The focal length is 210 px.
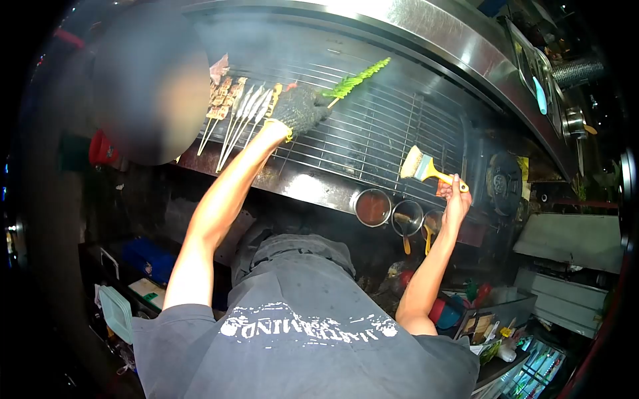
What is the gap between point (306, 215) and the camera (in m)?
1.508

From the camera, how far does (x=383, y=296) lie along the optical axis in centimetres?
154.5

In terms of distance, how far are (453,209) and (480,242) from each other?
2.355ft

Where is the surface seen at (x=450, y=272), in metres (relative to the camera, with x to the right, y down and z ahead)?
(1.202, 0.661, 1.528)

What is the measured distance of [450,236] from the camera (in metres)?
0.414

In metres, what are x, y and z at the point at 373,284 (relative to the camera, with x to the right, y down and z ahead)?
(0.442, 0.705, 1.588)

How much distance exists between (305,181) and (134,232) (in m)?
1.657

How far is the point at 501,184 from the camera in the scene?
544mm

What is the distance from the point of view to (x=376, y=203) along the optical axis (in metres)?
0.981

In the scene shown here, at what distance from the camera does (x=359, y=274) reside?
1.593m

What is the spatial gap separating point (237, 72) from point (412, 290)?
0.901 m

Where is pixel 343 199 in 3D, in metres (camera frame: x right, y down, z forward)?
(0.087, -0.001, 0.769)

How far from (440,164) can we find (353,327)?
582 mm

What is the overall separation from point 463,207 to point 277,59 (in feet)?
2.156

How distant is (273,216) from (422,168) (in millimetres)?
1175

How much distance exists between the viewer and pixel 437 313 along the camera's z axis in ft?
4.447

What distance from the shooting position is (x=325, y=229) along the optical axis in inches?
60.55

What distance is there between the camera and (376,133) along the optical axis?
59.5cm
